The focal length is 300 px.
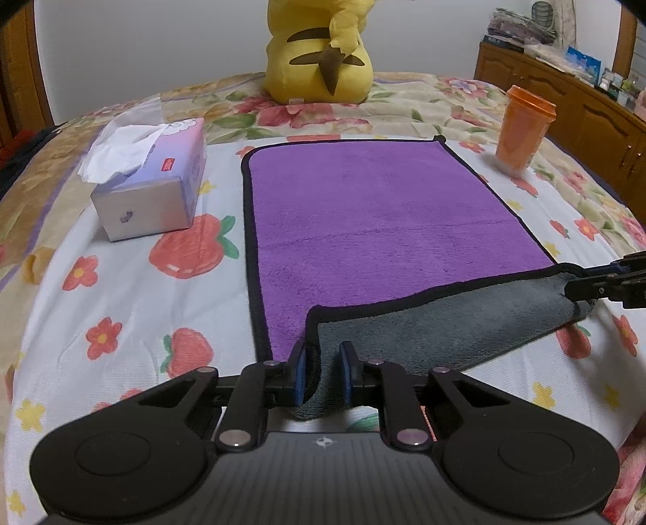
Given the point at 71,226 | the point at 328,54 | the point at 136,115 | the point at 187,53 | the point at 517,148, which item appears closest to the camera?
the point at 136,115

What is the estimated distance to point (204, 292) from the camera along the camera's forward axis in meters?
0.203

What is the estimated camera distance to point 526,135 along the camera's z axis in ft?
1.061

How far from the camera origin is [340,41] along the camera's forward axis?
42.9 centimetres

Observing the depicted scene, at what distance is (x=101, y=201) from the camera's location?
199 millimetres

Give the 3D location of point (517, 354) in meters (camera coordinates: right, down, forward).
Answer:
(0.139, 0.055, 0.182)

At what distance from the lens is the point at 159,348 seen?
17.0 cm

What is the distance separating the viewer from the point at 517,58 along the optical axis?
1048 mm

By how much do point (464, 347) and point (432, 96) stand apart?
770 millimetres

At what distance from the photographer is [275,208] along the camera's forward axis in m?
0.265

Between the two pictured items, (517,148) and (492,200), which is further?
(517,148)

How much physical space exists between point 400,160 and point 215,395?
0.348m

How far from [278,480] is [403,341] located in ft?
0.445

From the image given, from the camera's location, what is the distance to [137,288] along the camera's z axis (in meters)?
0.201

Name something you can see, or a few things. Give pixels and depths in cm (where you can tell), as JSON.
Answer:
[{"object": "yellow plush toy", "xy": [318, 53], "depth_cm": 45.6}, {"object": "tissue box", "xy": [151, 182], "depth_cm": 20.5}, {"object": "wooden dresser", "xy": [565, 101]}, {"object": "purple towel", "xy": [376, 218], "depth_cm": 26.4}]

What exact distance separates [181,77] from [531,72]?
71.72 inches

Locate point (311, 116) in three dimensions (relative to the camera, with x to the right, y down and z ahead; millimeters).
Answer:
(-27, -297, 493)

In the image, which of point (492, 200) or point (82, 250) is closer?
point (82, 250)
